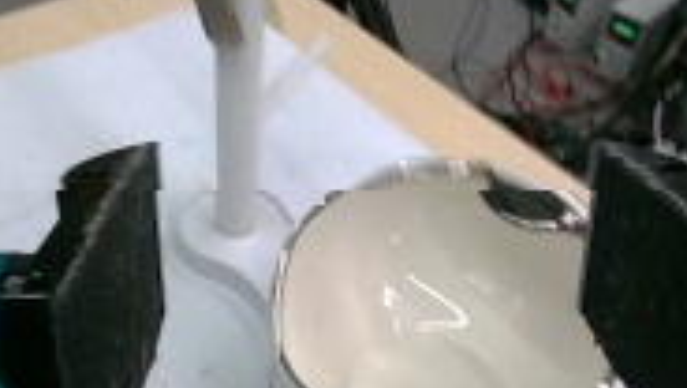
1. Estimate how far from the lens the spot near column 442, row 345 is.
Depth: 343 millimetres.
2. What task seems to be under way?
The gripper seems to be reaching for or handling a shiny, rounded metallic object next to a white stand.
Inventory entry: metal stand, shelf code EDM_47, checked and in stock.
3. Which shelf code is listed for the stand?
The stand's shelf code is EDM_47.
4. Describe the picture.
Two black gripper jaws frame a shiny rounded object beside a white upright stand on a pale-covered wooden table, with cables and electronic equipment in the background.
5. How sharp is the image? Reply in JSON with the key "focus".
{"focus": "soft, somewhat blurry"}
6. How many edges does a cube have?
Twelve edges
